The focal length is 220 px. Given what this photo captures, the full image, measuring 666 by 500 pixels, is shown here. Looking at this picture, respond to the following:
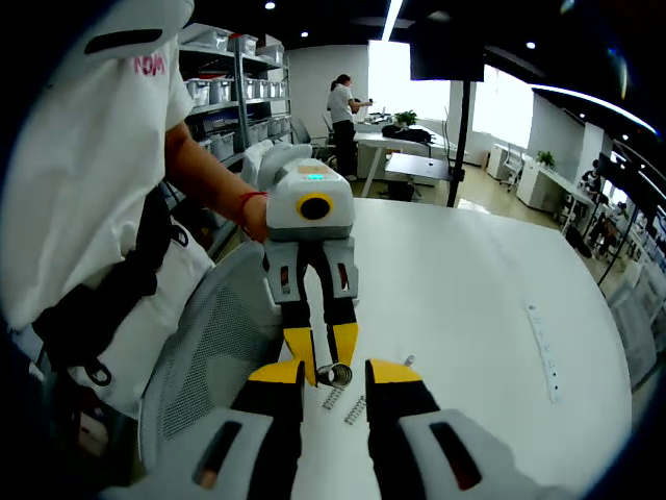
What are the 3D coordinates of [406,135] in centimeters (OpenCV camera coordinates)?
(72.9, -128.4, 195.9)

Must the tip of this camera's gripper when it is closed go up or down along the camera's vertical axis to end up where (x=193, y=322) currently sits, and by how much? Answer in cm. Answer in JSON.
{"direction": "down", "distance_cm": 3.4}

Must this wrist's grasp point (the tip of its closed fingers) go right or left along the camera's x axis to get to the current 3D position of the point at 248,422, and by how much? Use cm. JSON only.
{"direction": "left", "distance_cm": 3.1}

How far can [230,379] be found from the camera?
0.289 m

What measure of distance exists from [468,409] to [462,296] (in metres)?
0.263

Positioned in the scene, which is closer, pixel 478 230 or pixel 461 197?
pixel 478 230

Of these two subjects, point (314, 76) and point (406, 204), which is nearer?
point (406, 204)

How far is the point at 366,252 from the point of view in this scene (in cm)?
56.8

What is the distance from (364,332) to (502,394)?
30.8 centimetres

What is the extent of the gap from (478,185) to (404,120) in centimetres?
173.0

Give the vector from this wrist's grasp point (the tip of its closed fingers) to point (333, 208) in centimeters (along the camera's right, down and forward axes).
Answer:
(-0.6, -10.0, 4.0)

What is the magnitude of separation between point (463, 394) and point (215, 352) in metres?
0.421

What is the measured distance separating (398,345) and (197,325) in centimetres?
34.3

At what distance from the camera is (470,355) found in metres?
0.335

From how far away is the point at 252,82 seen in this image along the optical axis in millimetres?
1588

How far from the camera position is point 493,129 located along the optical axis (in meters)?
3.233

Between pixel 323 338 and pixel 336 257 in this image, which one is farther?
pixel 323 338

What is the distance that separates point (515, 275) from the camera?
48.5 cm

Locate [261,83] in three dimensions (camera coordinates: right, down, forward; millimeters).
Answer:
(-834, -1943, 1758)

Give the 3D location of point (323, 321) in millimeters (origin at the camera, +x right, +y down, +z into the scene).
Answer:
(-26, 121, 412)

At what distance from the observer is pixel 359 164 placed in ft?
9.195

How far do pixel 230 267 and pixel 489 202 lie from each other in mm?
3400

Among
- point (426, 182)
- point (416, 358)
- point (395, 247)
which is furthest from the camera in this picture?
point (426, 182)

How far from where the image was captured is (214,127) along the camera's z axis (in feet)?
5.983

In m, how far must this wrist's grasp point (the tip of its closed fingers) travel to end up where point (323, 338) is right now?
0.274

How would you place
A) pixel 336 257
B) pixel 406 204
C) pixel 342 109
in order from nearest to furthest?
pixel 336 257
pixel 406 204
pixel 342 109

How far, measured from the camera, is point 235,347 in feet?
1.053
